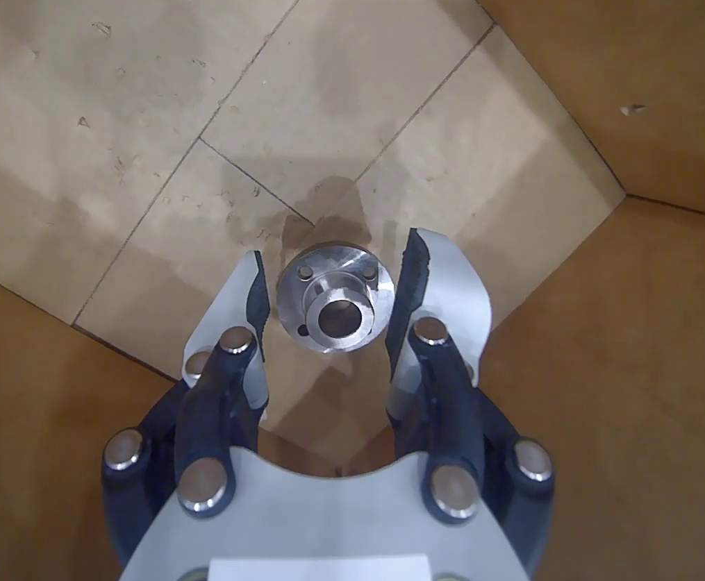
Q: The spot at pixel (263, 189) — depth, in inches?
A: 5.3 inches
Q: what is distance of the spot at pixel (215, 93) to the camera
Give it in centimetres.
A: 11.7 centimetres
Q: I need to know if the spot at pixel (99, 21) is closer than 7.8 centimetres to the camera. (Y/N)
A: N
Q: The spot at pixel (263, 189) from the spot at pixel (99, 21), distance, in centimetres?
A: 8.3 centimetres
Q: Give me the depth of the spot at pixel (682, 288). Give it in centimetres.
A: 12.4 centimetres
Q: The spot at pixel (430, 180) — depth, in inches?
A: 5.7 inches
